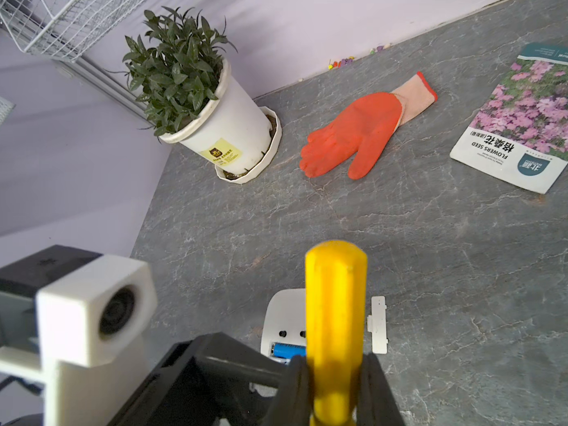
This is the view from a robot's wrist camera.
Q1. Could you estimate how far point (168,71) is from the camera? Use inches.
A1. It's about 17.4 in away.

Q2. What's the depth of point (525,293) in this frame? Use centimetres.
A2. Approximately 22.6 cm.

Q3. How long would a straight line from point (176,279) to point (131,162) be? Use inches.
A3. 14.9 in or so.

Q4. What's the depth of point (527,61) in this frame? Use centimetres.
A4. Around 30.1 cm.

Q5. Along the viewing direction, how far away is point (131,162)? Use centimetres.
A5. I'd estimate 79.0 cm.

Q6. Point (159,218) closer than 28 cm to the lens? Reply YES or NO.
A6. NO

